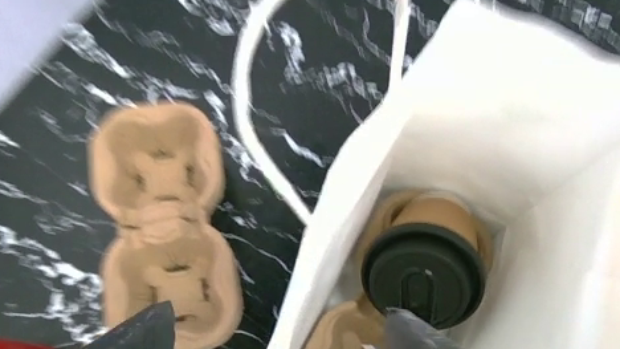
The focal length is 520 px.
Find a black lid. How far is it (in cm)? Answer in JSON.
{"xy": [421, 268], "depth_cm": 36.1}
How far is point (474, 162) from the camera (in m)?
0.364
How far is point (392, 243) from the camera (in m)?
0.369
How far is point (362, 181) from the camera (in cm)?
23.6
